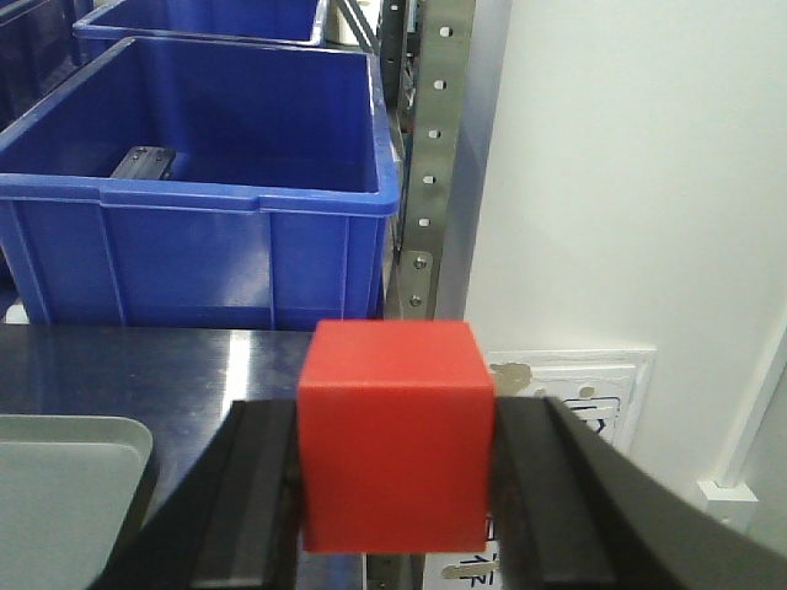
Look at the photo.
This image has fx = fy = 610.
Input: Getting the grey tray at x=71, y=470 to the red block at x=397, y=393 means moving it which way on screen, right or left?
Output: right
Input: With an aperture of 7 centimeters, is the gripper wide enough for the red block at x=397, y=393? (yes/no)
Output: Yes
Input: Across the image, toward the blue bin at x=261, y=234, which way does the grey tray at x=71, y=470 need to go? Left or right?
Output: right
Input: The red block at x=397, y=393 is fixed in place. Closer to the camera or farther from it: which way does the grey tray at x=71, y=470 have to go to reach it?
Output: closer
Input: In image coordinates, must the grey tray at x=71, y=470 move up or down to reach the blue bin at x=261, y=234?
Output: up
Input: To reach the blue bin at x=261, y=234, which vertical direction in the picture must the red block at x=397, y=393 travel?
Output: up
